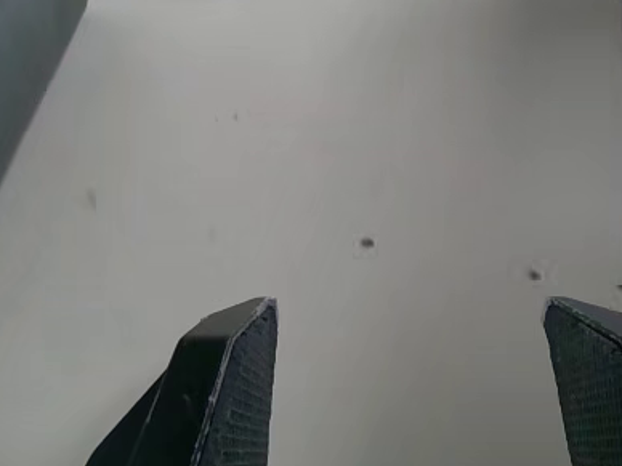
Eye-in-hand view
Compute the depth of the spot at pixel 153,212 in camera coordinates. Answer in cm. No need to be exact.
15 cm.
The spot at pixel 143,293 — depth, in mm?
133 mm.
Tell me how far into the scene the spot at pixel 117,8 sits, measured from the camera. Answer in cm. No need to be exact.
19 cm.
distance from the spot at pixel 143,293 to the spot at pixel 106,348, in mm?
14 mm.
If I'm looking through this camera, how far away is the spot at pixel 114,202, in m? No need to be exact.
0.15 m.
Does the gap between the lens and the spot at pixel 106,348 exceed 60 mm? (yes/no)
Yes.
